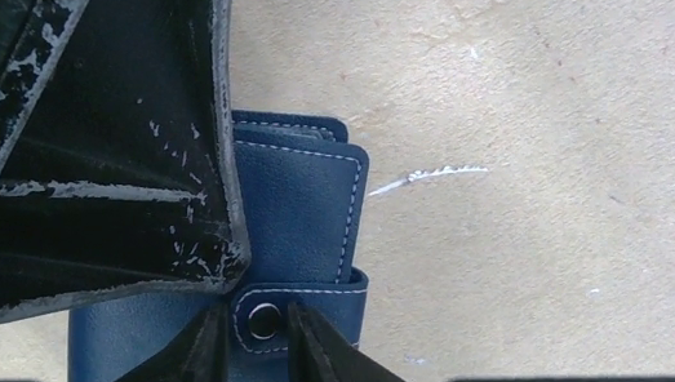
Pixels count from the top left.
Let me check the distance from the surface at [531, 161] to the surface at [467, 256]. 33 mm
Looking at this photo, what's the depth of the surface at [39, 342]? 162 mm
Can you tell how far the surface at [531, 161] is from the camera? 172 mm
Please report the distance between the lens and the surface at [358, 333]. 158 mm
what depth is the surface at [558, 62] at 167 mm
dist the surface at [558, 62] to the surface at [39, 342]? 175 mm
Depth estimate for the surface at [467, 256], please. 176 mm
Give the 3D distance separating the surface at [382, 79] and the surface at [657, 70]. 80 mm
